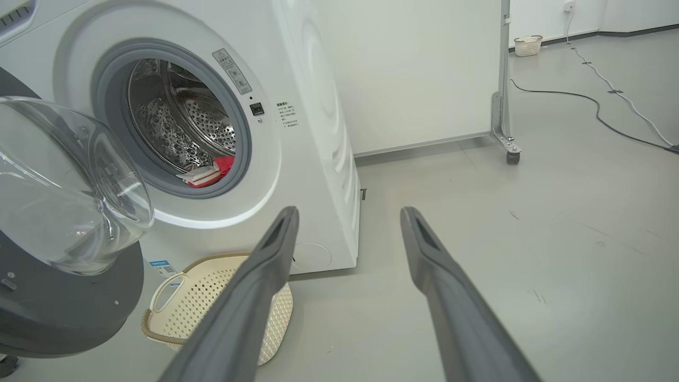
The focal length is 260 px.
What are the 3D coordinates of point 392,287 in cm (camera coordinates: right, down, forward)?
(13.3, 23.6, 62.8)

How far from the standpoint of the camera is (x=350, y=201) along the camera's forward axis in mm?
740

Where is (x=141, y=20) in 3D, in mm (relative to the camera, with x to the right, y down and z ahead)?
(-301, -260, 397)

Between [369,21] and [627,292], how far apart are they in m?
0.956

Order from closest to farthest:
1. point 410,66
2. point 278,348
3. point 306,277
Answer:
point 278,348, point 306,277, point 410,66

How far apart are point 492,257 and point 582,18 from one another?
9.475ft

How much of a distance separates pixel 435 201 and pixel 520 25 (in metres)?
2.463

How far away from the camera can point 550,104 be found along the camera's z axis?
1.285 m

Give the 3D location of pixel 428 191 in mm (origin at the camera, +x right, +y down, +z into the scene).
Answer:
(325, 10, 928)

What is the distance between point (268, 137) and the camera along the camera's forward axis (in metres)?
0.497

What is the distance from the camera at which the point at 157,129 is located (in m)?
0.643

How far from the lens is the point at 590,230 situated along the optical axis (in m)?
0.632

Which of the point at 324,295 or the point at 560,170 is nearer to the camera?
the point at 324,295

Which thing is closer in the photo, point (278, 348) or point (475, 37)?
point (278, 348)

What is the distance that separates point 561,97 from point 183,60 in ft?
5.571

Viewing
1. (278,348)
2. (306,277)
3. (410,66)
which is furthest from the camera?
(410,66)

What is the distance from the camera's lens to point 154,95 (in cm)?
65.5

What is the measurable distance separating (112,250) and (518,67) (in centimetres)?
243.0

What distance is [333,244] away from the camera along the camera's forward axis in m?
0.625

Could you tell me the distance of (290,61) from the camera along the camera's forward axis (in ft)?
1.355

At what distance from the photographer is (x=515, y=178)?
877 millimetres

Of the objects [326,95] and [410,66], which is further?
[410,66]

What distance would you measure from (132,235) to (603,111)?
5.548 feet
